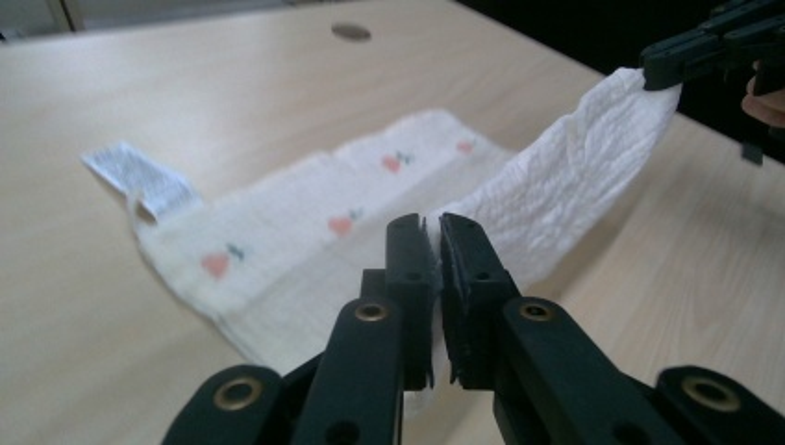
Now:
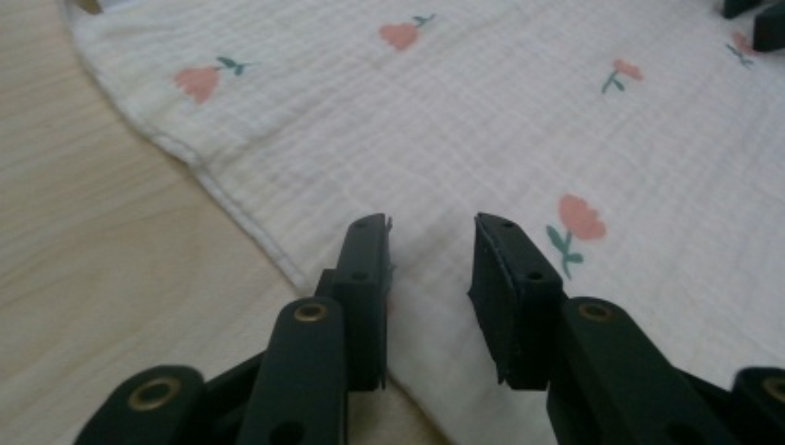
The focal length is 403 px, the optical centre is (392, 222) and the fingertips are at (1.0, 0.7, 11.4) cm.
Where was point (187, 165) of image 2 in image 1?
[213, 322]
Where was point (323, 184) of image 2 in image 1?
[294, 329]
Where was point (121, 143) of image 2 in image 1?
[168, 310]
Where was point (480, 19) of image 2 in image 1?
[392, 211]
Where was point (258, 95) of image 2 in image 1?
[253, 273]
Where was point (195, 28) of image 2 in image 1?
[213, 230]
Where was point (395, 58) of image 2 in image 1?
[338, 242]
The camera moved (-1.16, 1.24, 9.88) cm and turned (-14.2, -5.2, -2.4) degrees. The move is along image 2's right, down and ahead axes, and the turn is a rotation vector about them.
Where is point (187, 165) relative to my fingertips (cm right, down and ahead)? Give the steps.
In image 1: (213, 322)
Lens distortion: small
Corrected for the turn = (213, 322) rotated by (14.2, 5.2, 2.4) degrees = (258, 212)
Shift in x = 258 - 187 = 71 px
Pixels from centre = 258 - 392 = -134 px
Depth = (focal length * move right - pixels from centre * move ahead) / shift = (403 * (-1.16) - (-134) * 9.88) / 71 = (-467.48 - (-1323.92)) / 71 = 856.44 / 71 = 12.1 cm
Right of the camera = (x - centre x) * depth / focal length = (187 - 392) * 12.1 / 403 = -6.2 cm
Down from the camera = (y - centre y) * depth / focal length = (165 - 222) * 12.1 / 403 = -1.7 cm
Offset = (right, down, depth) - fingertips = (-6.2, -1.7, 12.1) - (1.0, 0.7, 11.4) = (-7.2, -2.4, 0.7) cm
Between the fingers? no
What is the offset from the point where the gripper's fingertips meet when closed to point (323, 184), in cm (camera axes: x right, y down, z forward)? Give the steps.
In image 1: (294, 329)
Lens distortion: small
Corrected for the turn = (294, 329) rotated by (14.2, 5.2, 2.4) degrees = (333, 223)
Shift in y = 223 - 184 = 39 px
Pixels from centre = 223 - 222 = 1 px
Depth = (focal length * move down - pixels from centre * move ahead) / shift = (403 * 1.24 - 1 * 9.88) / 39 = (499.72 - 9.88) / 39 = 489.84 / 39 = 12.6 cm
Right of the camera = (x - centre x) * depth / focal length = (323 - 392) * 12.6 / 403 = -2.2 cm
Down from the camera = (y - centre y) * depth / focal length = (184 - 222) * 12.6 / 403 = -1.2 cm
Offset = (right, down, depth) - fingertips = (-2.2, -1.2, 12.6) - (1.0, 0.7, 11.4) = (-3.2, -1.9, 1.2) cm
Between the fingers? no
